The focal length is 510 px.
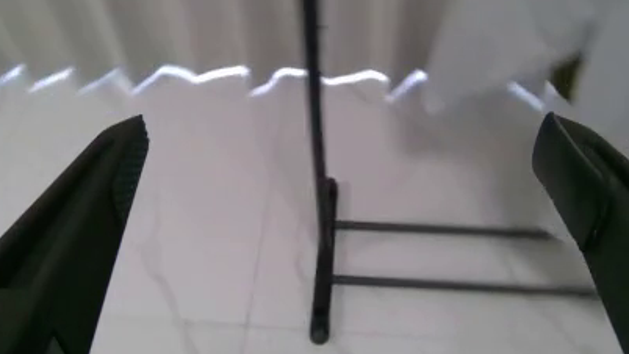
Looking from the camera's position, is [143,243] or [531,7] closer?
[531,7]

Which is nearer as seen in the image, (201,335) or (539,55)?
(539,55)

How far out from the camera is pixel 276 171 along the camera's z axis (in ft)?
4.504

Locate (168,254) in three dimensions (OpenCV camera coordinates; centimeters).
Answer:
(-34.7, 18.3, 121.1)

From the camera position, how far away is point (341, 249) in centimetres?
121.3

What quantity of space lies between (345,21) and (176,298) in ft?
2.866

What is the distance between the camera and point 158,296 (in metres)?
1.140

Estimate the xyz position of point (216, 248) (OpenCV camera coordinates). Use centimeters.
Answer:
(-23.2, 16.8, 121.8)

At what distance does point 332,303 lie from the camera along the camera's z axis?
3.695 ft

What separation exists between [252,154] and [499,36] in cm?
77.5

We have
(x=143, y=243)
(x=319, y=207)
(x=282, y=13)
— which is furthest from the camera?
(x=282, y=13)

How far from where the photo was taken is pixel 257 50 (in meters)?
1.515

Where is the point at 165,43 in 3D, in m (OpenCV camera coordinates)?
(-0.473, -0.425, 1.575)

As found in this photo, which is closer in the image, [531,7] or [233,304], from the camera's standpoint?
[531,7]

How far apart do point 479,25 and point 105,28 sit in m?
1.147

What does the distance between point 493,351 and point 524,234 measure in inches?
12.06

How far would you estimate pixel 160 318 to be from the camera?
1107 mm

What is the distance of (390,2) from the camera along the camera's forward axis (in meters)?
1.338

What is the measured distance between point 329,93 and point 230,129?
328 millimetres

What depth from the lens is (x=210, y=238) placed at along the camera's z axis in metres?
1.235

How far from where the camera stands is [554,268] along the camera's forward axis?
116.5cm

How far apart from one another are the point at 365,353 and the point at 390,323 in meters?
0.084

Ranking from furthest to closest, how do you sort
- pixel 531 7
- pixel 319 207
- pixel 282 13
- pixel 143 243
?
pixel 282 13 > pixel 143 243 > pixel 319 207 > pixel 531 7
